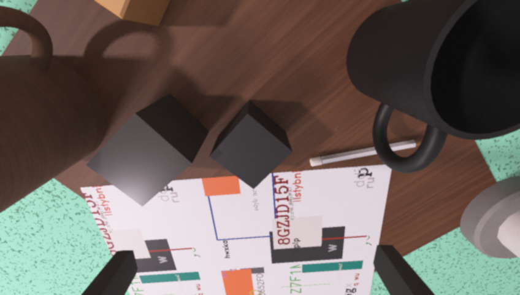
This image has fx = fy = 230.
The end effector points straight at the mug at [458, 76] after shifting 0.13 metres to the right and 0.07 metres up.
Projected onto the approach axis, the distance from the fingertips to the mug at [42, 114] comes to 0.06 metres.
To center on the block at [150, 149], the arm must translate left.
